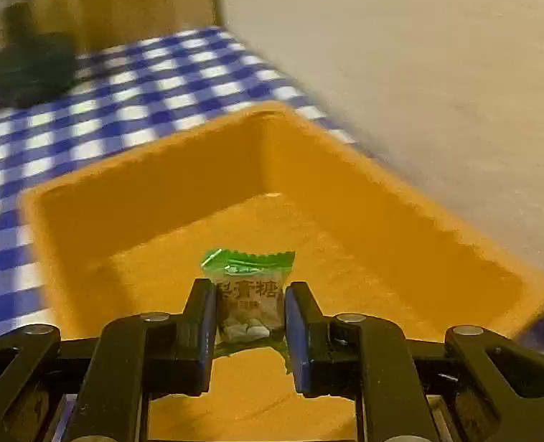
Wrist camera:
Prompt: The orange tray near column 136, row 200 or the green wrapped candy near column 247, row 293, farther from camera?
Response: orange tray

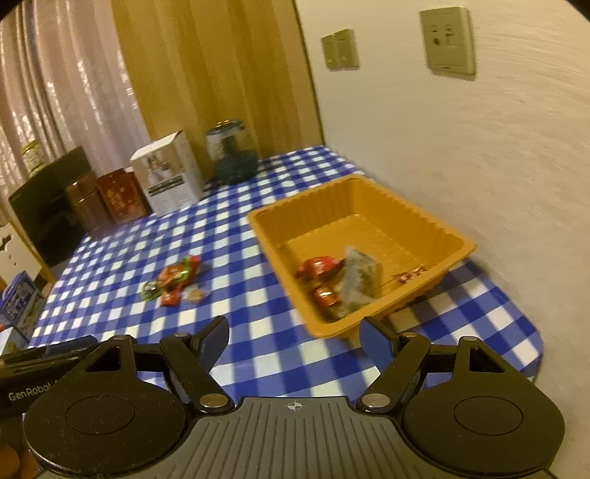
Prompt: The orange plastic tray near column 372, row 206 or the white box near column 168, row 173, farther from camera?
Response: white box

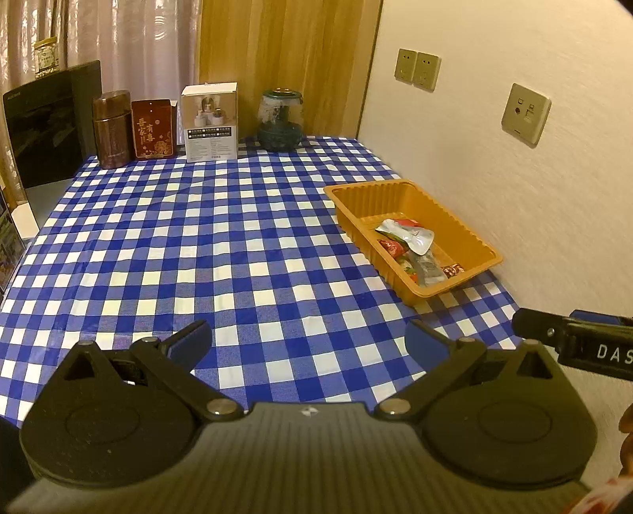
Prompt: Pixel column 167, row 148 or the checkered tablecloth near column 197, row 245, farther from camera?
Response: pixel column 167, row 148

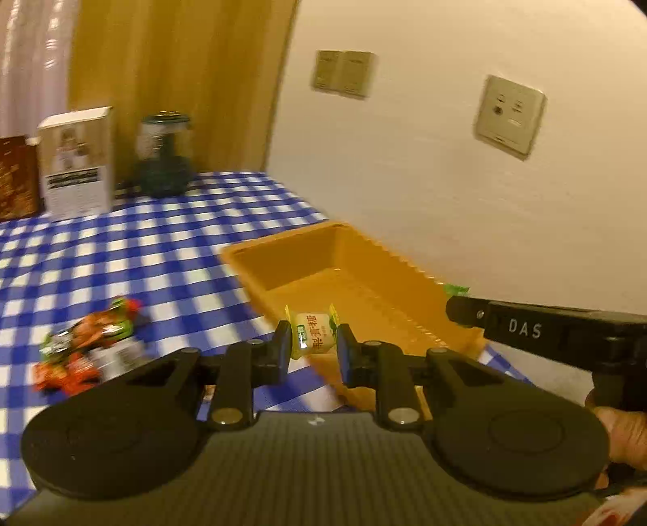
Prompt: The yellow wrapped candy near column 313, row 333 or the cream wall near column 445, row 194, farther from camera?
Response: cream wall

